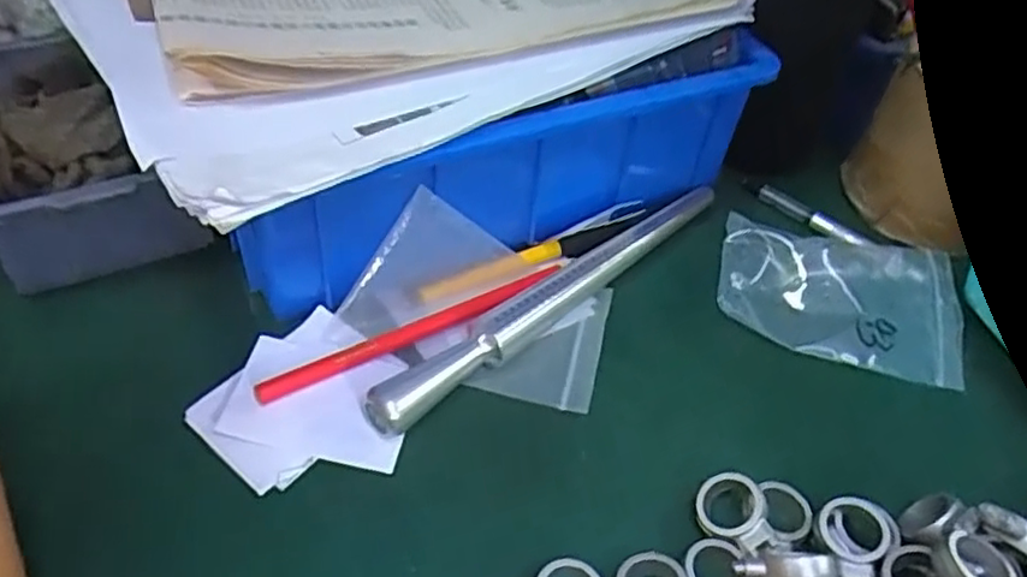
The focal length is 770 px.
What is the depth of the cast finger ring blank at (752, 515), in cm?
29.7
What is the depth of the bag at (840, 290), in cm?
39.2
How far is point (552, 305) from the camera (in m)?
0.37
